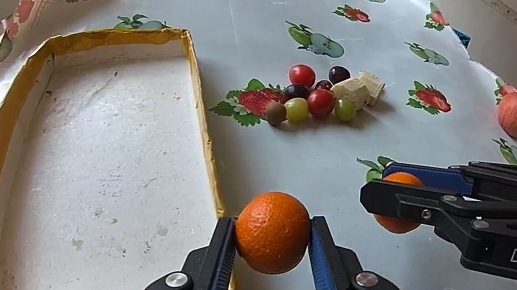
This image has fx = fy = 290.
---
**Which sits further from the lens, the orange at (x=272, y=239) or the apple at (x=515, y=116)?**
apple

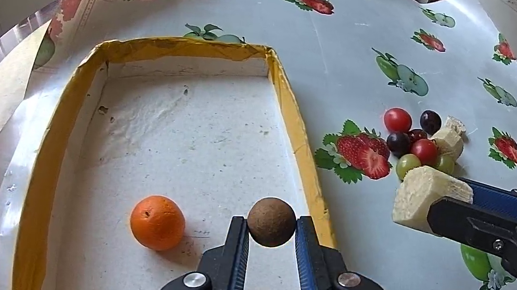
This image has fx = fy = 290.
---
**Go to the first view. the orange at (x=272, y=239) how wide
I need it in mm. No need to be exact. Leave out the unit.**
29

